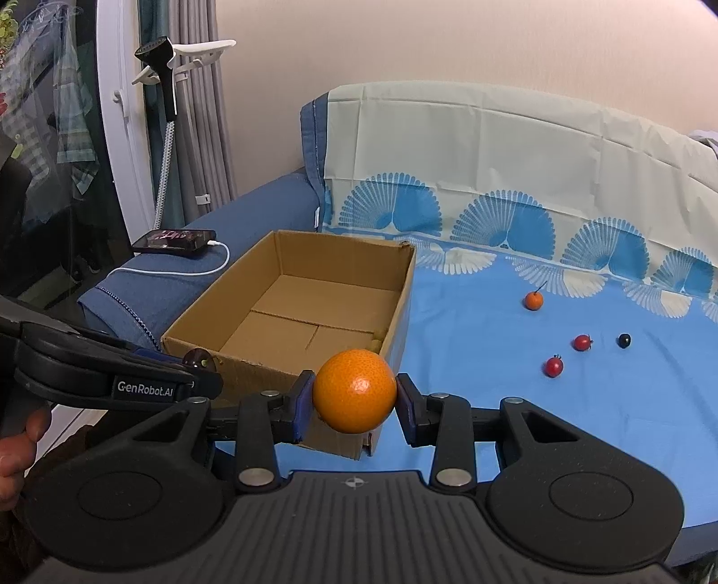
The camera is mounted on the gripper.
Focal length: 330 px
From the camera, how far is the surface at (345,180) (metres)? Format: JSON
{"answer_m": 0.851}
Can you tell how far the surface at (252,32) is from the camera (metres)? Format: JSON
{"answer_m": 0.850}
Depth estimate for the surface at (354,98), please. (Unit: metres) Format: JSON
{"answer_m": 0.770}
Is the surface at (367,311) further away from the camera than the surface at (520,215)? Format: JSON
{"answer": false}
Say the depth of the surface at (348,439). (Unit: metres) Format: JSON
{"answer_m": 0.371}
